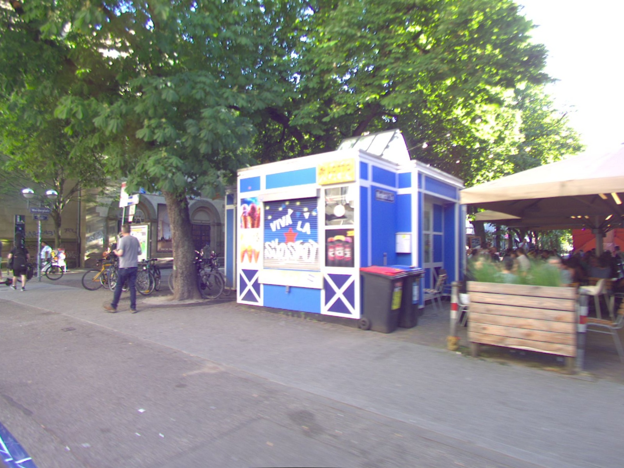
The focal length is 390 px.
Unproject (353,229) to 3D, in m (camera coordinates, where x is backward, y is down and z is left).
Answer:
(-6.93, -0.07, -0.73)

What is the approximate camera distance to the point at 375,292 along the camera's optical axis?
6.65m

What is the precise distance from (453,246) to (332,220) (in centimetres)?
442

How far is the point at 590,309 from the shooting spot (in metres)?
4.76

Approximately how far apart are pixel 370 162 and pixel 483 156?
12.3m

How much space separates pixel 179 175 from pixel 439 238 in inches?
253

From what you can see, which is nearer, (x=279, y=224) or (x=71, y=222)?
(x=279, y=224)

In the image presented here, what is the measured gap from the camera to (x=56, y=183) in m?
19.7

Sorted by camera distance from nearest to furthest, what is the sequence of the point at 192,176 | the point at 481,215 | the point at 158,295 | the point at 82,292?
1. the point at 192,176
2. the point at 158,295
3. the point at 82,292
4. the point at 481,215

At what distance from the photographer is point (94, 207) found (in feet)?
76.5

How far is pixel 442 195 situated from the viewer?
909cm

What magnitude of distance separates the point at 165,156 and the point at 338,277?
416cm

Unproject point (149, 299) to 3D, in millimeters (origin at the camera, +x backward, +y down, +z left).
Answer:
(-10211, 1687, 4298)

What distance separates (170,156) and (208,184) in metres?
1.07

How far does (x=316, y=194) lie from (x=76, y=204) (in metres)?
21.6

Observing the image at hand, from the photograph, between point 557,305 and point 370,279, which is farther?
point 370,279

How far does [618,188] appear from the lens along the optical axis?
19.1 feet

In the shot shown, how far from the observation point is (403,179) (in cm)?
812

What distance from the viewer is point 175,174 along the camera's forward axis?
25.6ft

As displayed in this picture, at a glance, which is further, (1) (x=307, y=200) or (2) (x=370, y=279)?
(1) (x=307, y=200)

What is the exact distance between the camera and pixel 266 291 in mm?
8166

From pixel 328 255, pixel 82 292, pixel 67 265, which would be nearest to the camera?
pixel 328 255

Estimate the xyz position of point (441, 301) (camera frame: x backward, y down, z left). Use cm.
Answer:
(-848, 141, -279)
